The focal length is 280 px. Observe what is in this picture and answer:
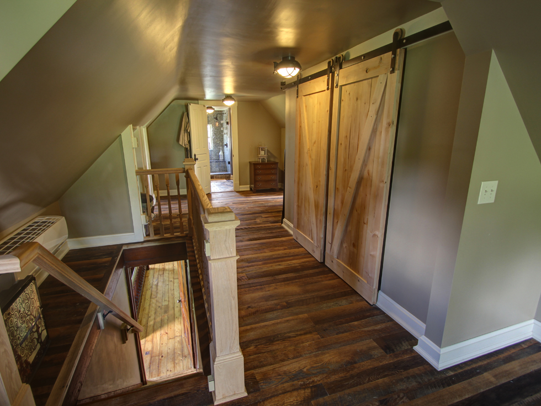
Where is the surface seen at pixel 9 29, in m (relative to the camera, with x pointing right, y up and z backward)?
(-0.79, 0.53, -0.83)

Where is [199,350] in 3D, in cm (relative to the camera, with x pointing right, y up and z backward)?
(-51, -105, -199)

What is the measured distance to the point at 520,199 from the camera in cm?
168

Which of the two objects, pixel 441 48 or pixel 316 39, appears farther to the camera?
pixel 316 39

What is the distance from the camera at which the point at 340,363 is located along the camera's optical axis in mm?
1807

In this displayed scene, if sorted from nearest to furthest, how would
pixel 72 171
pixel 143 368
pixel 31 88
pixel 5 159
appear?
1. pixel 31 88
2. pixel 5 159
3. pixel 72 171
4. pixel 143 368

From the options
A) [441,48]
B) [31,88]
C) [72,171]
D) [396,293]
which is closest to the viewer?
[31,88]

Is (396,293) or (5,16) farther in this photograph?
(396,293)

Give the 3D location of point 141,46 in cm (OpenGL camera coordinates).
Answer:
(-80, 97, -171)

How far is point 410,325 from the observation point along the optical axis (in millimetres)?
2079

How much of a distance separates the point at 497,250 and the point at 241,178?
5.78 metres

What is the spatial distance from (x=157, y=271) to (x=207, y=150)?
3143mm

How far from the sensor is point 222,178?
957cm

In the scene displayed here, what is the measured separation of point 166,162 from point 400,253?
5.44 meters

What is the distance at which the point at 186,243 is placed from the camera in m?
3.58

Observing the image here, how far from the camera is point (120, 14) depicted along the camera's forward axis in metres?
1.23

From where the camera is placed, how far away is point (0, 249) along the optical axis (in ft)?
7.24

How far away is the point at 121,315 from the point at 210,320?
1125mm

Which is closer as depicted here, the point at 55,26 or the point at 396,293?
the point at 55,26

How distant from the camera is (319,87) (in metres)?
2.91

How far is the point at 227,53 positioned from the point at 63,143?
162 centimetres

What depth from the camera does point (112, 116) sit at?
2346 millimetres

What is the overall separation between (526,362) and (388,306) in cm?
83
